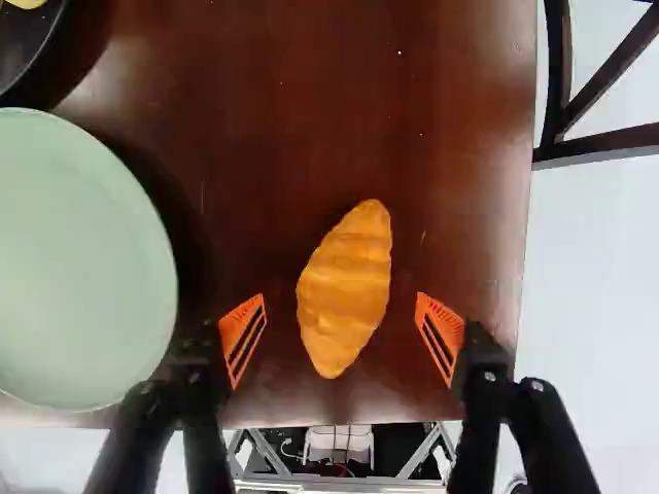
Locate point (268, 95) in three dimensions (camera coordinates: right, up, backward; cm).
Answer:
(-5.3, 12.1, -17.9)

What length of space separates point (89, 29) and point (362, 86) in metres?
0.214

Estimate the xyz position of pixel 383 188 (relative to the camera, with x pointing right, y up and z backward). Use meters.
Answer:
(0.034, 0.054, -0.190)

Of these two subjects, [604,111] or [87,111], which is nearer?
[87,111]

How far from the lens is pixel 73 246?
187 mm

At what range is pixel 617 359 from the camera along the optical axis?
1005 millimetres

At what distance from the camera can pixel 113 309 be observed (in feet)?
0.652

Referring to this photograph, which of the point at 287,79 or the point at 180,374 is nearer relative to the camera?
the point at 180,374

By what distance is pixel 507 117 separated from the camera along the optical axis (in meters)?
0.178

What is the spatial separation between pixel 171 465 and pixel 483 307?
1.553m

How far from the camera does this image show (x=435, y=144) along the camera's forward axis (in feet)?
0.600

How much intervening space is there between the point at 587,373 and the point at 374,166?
4.740 feet

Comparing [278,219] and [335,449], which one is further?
[335,449]

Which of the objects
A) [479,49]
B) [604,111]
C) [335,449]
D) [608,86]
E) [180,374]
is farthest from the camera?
[604,111]

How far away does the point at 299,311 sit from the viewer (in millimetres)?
179

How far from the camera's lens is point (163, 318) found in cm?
19.6

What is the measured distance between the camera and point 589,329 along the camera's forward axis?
0.980 m

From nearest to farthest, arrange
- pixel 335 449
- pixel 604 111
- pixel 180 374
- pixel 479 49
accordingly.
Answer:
pixel 180 374, pixel 479 49, pixel 335 449, pixel 604 111

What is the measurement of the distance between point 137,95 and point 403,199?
21.8 cm

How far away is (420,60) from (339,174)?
3.87 inches

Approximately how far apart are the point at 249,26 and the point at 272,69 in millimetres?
33

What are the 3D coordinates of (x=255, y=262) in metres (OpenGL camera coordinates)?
(-0.070, -0.004, -0.203)

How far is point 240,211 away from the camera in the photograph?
0.196m
